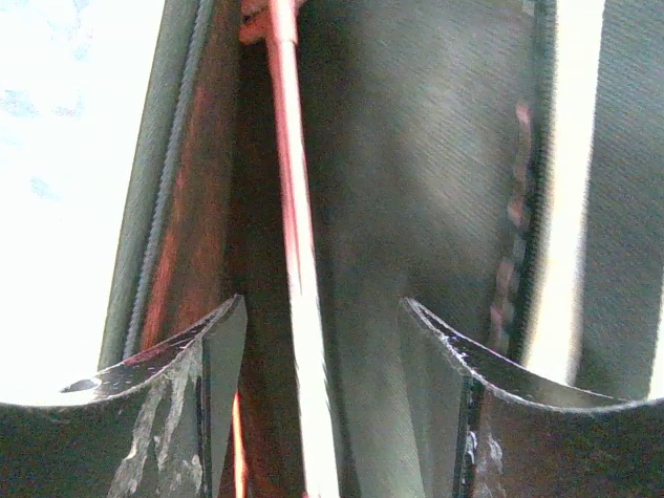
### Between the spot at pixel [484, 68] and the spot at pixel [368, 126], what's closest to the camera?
the spot at pixel [484, 68]

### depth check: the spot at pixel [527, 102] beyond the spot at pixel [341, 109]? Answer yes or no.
no

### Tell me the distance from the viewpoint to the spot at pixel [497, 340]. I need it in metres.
0.129 metres

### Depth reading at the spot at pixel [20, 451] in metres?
0.043 metres

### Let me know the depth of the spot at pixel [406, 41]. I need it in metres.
0.145 metres

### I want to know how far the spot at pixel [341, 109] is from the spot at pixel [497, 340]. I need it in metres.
0.107 metres

